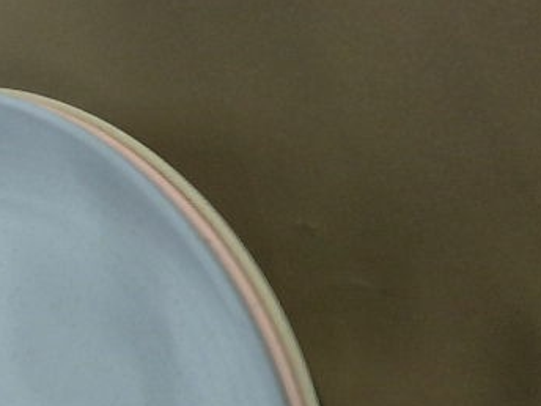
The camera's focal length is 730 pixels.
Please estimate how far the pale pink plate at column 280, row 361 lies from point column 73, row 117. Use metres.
0.083
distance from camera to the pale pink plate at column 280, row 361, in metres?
0.176
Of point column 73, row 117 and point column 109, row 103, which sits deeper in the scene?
point column 109, row 103
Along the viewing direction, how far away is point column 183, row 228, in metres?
0.185
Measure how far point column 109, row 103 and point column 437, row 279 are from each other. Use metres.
0.110
